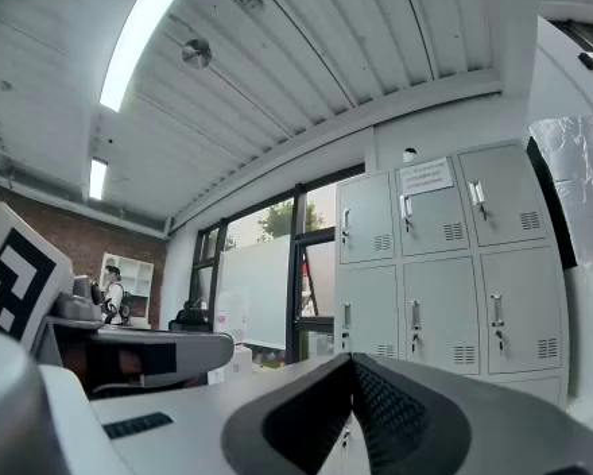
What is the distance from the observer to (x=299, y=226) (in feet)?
7.42

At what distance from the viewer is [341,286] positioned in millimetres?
879

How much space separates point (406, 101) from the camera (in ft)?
4.37

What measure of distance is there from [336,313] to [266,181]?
200.8 cm

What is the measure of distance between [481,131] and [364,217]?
3.753 feet

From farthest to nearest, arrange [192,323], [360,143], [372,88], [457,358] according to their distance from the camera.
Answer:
1. [192,323]
2. [360,143]
3. [372,88]
4. [457,358]

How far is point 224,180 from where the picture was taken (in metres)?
3.00

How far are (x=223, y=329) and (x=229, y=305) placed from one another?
21.3 cm

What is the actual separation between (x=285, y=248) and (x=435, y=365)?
6.556 ft

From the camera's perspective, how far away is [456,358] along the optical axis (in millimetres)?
478

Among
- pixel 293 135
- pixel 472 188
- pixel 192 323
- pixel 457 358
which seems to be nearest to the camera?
pixel 457 358

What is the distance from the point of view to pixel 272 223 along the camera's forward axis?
2745 millimetres

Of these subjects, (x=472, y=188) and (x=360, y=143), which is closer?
(x=472, y=188)

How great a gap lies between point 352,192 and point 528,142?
2.920 ft

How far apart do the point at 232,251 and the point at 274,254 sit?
1.01 metres

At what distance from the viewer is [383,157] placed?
147.7 cm

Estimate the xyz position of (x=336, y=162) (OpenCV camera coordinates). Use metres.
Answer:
(0.383, -0.778, 2.042)

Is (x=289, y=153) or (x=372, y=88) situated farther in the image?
(x=289, y=153)

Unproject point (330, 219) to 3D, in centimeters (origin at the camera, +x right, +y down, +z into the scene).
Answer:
(34.8, -19.2, 209.9)

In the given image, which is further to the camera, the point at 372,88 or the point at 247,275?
the point at 247,275

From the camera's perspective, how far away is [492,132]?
2.982 ft

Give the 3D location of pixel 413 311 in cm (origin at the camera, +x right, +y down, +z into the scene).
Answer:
(41.9, 27.2, 63.5)

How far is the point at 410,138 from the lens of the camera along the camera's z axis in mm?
1355
